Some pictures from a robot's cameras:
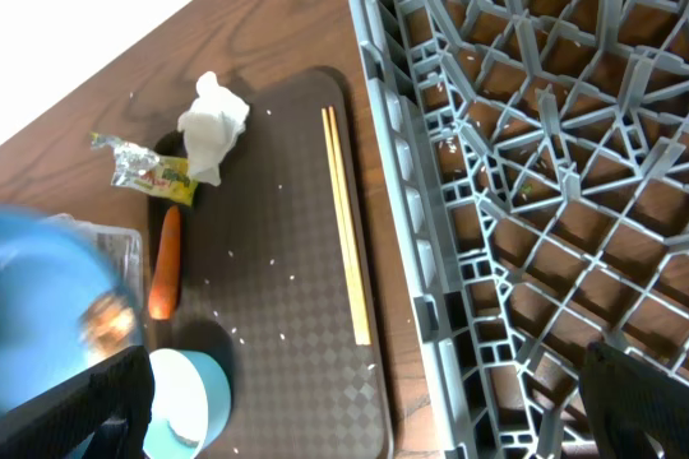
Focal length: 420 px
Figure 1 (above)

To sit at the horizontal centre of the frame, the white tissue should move right.
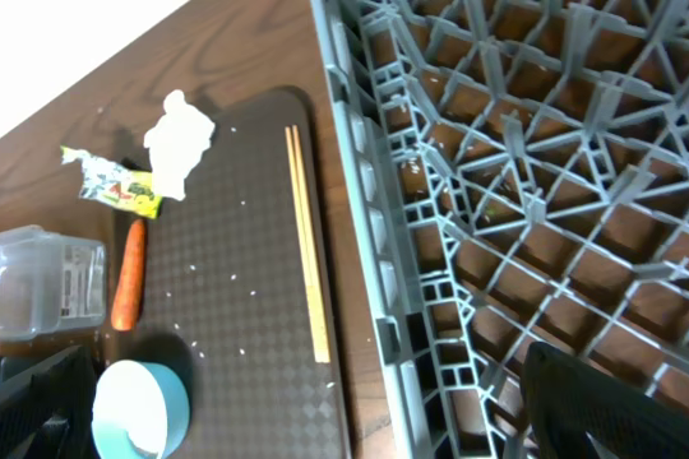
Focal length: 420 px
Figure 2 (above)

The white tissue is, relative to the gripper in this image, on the left.
